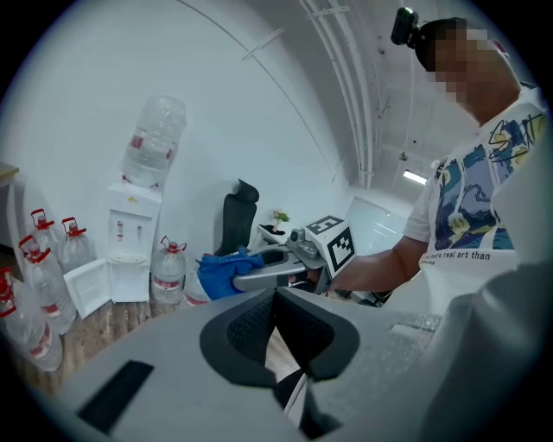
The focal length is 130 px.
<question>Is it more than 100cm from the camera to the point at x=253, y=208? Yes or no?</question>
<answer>Yes.</answer>
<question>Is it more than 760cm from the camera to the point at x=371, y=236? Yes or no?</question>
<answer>No.</answer>
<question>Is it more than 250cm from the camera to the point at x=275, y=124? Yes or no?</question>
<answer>No.</answer>
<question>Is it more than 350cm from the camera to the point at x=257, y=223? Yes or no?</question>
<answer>No.</answer>
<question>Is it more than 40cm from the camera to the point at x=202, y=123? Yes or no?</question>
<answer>Yes.</answer>
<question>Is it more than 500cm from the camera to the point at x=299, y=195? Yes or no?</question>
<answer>No.</answer>
